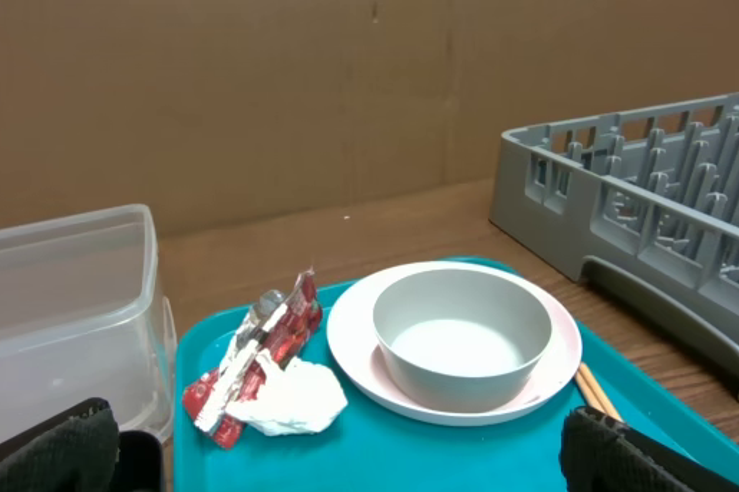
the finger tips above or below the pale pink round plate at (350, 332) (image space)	below
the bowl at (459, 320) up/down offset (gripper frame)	14 cm down
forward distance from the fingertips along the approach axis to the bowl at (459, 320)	25 cm
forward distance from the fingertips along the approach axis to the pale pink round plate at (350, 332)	23 cm
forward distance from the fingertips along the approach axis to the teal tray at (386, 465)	13 cm
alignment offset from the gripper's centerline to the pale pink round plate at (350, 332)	1 cm right, then 14 cm down
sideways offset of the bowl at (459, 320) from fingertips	10 cm right
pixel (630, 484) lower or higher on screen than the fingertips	lower
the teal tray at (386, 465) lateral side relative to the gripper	right
